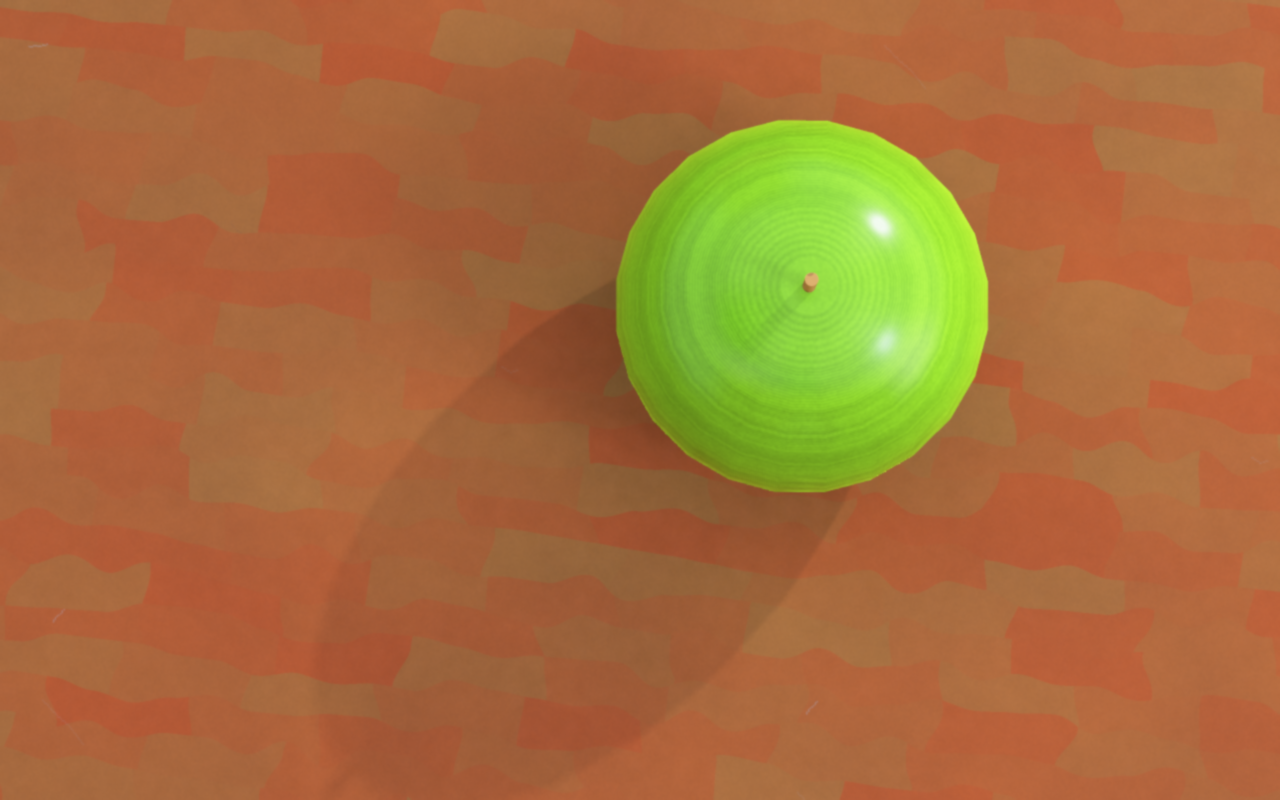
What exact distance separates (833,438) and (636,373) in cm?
4.2

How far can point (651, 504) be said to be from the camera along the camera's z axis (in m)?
0.691

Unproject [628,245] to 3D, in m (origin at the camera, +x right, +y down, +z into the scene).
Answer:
(-0.002, -0.030, 0.655)

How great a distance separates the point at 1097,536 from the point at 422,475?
0.456 feet

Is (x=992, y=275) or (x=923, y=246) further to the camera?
(x=992, y=275)

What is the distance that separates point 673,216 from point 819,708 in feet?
0.369

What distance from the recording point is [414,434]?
692mm

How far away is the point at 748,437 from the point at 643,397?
0.089ft

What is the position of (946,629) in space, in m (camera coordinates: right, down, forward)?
(0.063, 0.047, 0.689)

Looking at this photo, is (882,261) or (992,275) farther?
(992,275)

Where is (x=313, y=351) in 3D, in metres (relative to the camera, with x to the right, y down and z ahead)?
(-0.067, -0.010, 0.694)

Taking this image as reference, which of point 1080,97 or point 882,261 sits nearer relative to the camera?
point 882,261

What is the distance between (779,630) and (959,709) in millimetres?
40

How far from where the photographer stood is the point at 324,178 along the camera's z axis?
2.287 feet

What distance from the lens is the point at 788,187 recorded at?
63.3 centimetres

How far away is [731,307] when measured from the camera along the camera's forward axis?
0.629 meters

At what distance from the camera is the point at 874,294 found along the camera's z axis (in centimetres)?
62.8

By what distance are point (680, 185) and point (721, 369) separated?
39 mm

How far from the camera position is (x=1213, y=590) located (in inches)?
27.14

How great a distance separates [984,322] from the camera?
652 millimetres

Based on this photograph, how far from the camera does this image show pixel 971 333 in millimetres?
644
